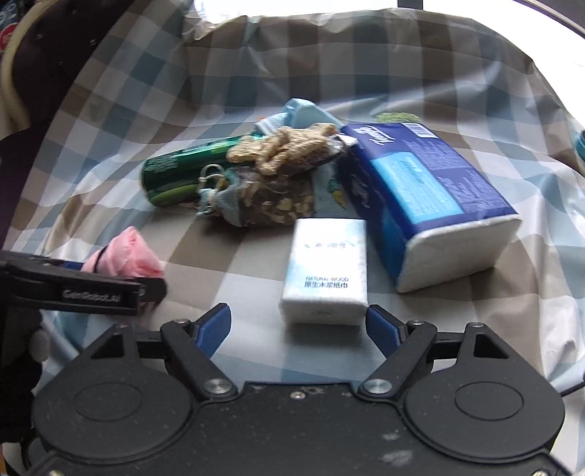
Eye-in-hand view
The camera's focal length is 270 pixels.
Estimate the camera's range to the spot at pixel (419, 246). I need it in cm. approximately 14.6 cm
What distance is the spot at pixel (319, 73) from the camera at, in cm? approximately 43.5 cm
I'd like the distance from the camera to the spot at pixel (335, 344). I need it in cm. approximately 16.4 cm
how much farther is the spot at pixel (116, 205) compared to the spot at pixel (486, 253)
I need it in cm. approximately 13.6 cm
